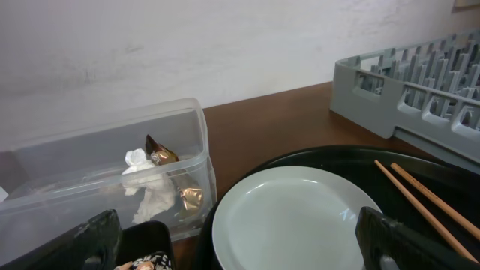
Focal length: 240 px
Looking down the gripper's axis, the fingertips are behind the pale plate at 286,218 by 15 centimeters.
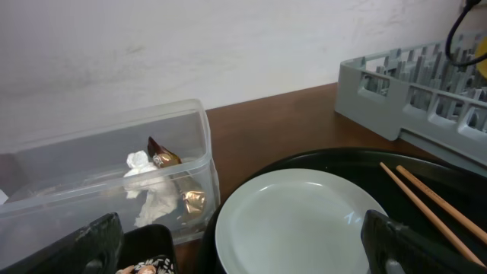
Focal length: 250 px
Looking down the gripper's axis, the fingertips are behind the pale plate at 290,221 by 15 centimeters.
